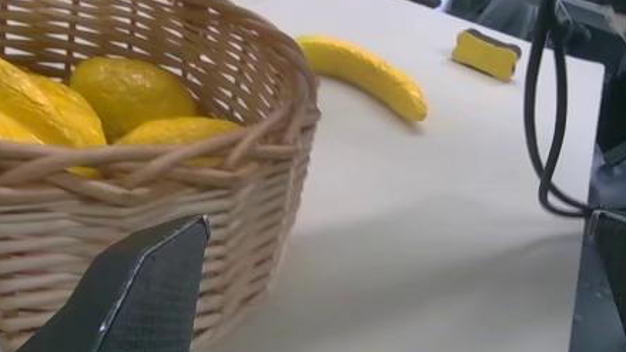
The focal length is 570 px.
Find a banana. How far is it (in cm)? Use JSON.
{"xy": [332, 57], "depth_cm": 49.5}
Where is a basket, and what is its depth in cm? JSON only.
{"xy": [47, 10], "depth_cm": 29.0}
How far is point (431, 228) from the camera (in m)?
0.35
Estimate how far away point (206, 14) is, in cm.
30.2
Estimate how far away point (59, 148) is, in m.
0.15
